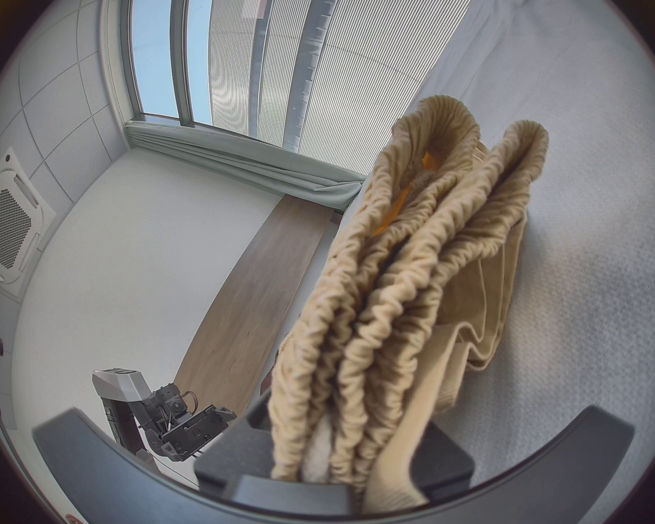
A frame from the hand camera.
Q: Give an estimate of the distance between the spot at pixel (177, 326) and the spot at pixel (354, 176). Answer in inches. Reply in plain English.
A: A straight line from the spot at pixel (177, 326) to the spot at pixel (354, 176) would be 53.0 in long.
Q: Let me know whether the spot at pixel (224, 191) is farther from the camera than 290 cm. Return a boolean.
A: False
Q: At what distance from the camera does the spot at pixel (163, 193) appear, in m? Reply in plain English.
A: The range from the camera to the spot at pixel (163, 193) is 1.149 m.
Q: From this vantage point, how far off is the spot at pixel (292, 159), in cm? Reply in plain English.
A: The estimated depth of the spot at pixel (292, 159) from the camera is 109.0 cm.
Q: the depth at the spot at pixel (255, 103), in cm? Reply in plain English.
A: In this image, the depth of the spot at pixel (255, 103) is roughly 93.9 cm.
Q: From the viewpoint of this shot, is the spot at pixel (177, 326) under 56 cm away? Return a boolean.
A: False
